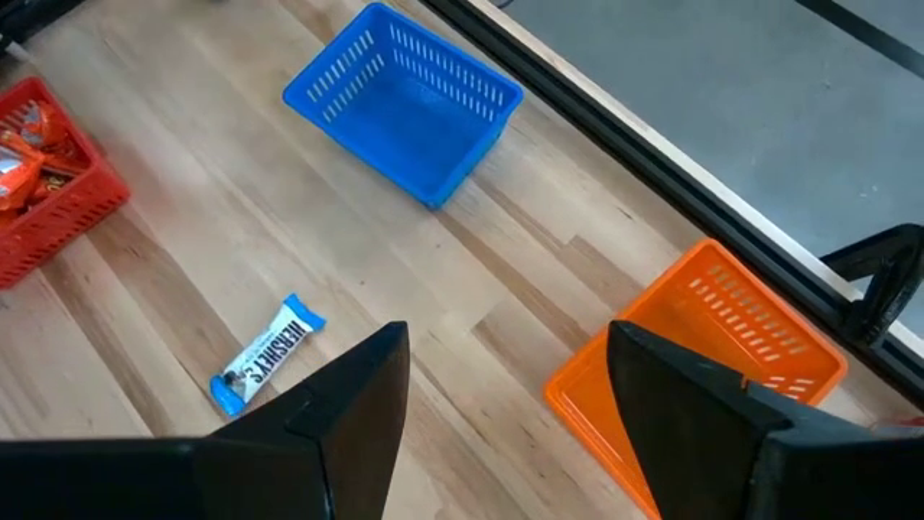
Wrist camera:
Along the approach vector, what's the offset from the TCP to the blue basket at column 406, row 101?
Answer: 0.339 m
vertical gripper-frame offset to the blue basket at column 406, row 101?
Answer: 0.041 m up
Say how the jaws should travel, in their own frame, to arrive at the lone bar at column 267, row 354.
Answer: 0.162 m left / 0.130 m down / 0.202 m forward
For the next grasp on the blue basket at column 406, row 101, shift left or shift right?
Answer: Left
